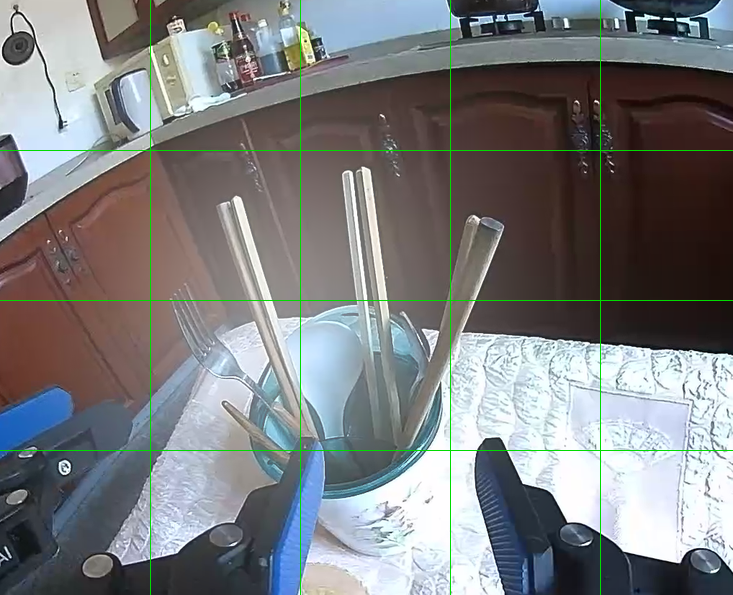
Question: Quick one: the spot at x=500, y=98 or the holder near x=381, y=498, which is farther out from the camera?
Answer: spot at x=500, y=98

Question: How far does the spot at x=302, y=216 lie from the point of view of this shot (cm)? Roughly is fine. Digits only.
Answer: 114

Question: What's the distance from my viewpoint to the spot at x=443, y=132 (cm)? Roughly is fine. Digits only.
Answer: 86

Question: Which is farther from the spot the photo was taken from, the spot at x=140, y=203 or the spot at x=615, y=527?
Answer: spot at x=140, y=203

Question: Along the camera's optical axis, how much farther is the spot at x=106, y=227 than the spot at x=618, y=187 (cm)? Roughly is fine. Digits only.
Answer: 37

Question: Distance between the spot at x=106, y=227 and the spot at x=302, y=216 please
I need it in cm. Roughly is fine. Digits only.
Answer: 58

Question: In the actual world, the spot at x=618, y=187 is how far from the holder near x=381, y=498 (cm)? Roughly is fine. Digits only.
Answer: 78

